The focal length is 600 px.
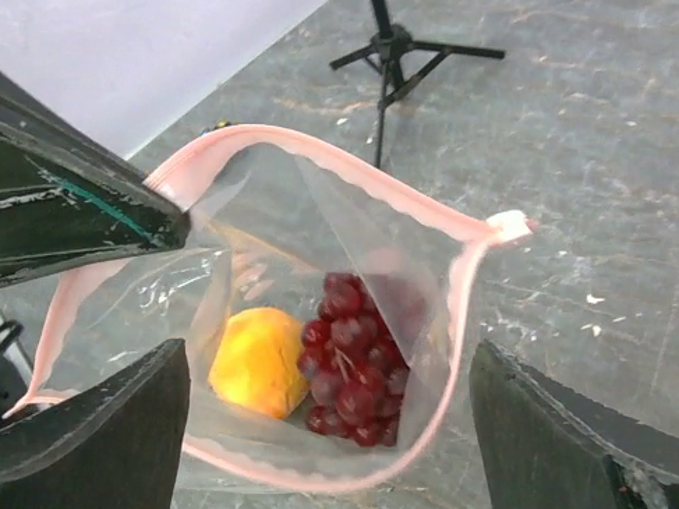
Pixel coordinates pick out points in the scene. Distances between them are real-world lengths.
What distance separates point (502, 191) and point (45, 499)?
479 millimetres

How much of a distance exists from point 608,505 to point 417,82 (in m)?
0.580

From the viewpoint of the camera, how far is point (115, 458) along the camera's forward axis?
0.097m

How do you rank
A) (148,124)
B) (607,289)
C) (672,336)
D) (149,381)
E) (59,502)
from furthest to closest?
(148,124)
(607,289)
(672,336)
(149,381)
(59,502)

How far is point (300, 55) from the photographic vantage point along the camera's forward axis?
0.718m

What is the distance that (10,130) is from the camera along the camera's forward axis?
159 mm

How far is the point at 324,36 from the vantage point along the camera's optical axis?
727 millimetres

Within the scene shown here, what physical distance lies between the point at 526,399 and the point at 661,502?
43 millimetres

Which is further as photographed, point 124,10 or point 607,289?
point 124,10

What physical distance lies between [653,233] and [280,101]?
1.330ft

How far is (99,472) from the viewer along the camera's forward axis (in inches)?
3.55

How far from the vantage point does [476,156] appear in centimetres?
54.4

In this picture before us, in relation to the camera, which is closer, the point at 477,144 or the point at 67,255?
the point at 67,255

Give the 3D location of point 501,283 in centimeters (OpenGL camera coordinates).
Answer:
(12.3, -2.3, -46.0)

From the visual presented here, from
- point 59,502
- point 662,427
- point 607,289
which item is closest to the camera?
point 59,502

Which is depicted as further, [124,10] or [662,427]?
[124,10]

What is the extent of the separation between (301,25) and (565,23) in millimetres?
310

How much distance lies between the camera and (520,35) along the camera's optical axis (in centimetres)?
62.4

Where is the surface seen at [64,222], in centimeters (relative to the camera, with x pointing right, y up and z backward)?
(-8.0, 0.9, -17.5)

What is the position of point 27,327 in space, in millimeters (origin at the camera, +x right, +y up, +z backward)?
(-306, -71, -583)

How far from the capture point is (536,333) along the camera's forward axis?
0.428 metres

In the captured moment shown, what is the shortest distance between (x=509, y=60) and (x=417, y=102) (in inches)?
3.93

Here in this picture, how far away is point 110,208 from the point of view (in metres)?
0.175
